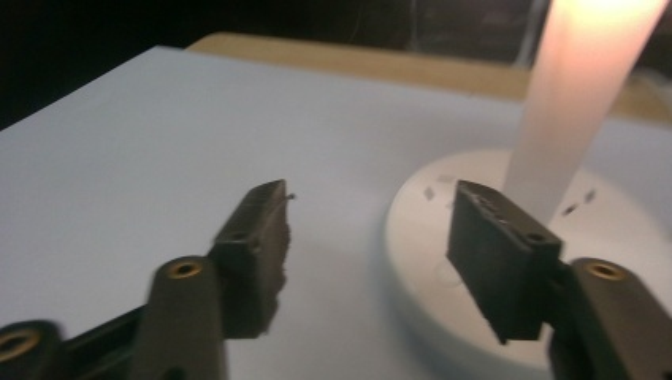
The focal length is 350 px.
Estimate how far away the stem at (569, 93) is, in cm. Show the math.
Actual size ~ 2.4 cm
Edge pixels: (532, 73), (606, 113)
Size in pixels = sqrt((606 - 532)**2 + (113 - 73)**2) = 84 px
Distance = focal length * actual size / size in pixels = 350 * 2.4 / 84 = 10.0 cm
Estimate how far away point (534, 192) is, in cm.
12.5
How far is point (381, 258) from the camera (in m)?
0.184
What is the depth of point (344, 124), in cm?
27.5
